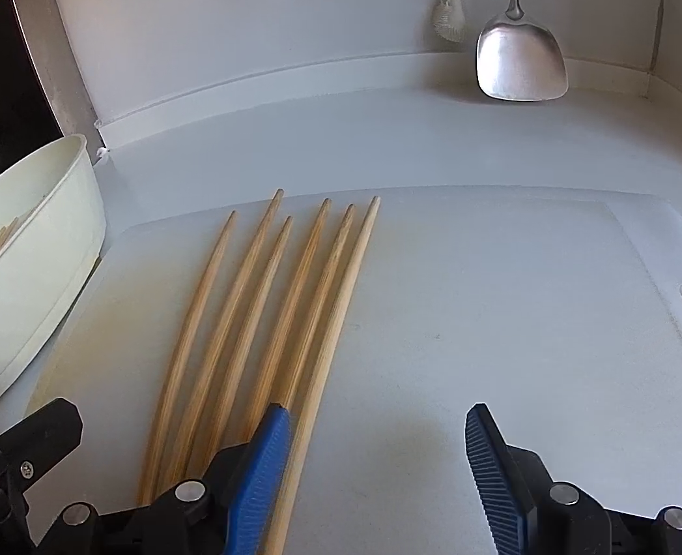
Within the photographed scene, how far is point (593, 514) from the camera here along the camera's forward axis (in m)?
0.057

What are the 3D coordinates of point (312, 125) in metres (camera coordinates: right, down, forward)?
(-0.029, -0.144, 0.361)

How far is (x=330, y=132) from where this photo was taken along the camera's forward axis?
0.341 meters

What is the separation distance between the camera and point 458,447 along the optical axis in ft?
0.398

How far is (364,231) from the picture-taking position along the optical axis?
0.205 m

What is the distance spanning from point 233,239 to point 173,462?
13.3 cm

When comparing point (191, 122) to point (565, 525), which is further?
point (191, 122)

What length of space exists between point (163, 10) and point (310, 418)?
0.480 m

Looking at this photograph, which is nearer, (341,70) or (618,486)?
(618,486)

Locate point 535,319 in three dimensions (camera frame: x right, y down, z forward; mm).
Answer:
(81, 16, 153)

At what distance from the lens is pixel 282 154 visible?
321 millimetres

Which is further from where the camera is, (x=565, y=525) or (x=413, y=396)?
(x=413, y=396)

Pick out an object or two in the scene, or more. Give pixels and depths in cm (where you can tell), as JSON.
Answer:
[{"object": "bowl", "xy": [4, 294]}, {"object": "white brush", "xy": [448, 9], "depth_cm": 35.1}, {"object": "metal spatula", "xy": [520, 53], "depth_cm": 31.7}]

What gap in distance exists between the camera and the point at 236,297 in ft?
0.601

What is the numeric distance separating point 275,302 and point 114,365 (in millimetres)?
91

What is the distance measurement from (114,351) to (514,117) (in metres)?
0.360

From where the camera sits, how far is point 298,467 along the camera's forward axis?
0.125 meters

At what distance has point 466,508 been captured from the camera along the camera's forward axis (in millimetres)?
106
